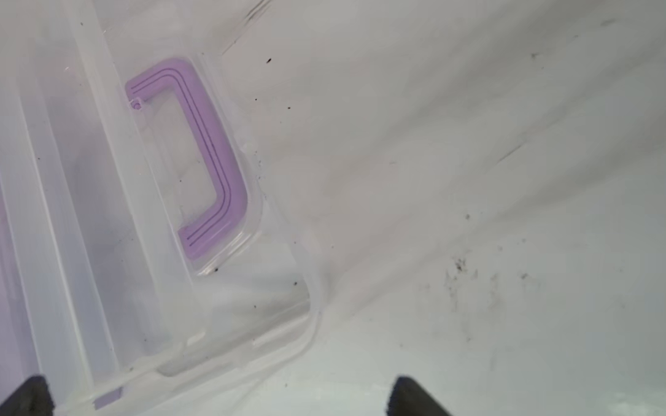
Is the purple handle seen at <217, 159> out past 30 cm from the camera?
No.

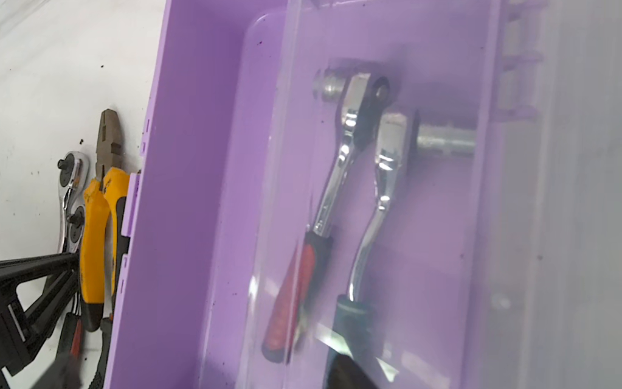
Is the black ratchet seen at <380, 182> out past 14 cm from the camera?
Yes.

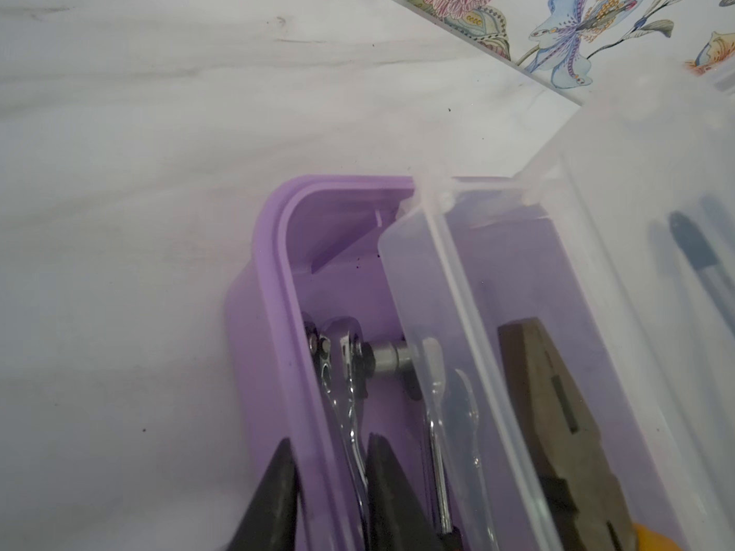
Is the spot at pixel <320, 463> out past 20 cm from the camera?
No.

